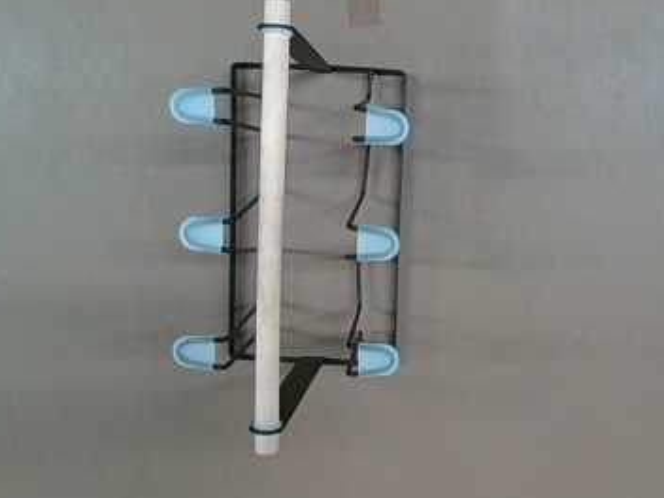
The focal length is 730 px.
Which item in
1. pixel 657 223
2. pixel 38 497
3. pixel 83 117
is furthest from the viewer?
pixel 38 497

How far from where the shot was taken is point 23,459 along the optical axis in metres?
0.64

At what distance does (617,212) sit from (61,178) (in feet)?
1.42

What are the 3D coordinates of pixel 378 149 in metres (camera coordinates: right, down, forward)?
(0.037, -0.076, 0.569)

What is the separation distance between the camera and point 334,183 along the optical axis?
57.7 cm

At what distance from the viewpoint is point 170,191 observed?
23.40 inches

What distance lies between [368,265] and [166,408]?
204 millimetres

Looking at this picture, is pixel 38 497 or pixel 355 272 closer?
pixel 355 272

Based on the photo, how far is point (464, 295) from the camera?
57.3 centimetres

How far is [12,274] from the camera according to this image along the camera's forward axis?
61.8 centimetres

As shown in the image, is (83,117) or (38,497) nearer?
(83,117)

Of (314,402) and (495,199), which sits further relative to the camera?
(314,402)

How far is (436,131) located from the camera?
562 millimetres

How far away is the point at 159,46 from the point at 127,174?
100mm

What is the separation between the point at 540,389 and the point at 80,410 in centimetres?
37.7

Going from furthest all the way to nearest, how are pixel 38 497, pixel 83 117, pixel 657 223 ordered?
pixel 38 497, pixel 83 117, pixel 657 223

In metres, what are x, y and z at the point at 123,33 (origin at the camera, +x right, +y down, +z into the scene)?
(-0.153, -0.161, 0.584)

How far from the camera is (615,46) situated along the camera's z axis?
0.54 meters

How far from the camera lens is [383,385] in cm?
59.0

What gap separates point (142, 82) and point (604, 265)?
38.3cm

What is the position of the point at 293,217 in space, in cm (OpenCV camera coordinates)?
(-2.8, -2.4, 58.4)

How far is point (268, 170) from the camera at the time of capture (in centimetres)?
40.6

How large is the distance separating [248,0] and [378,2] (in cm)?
9.7
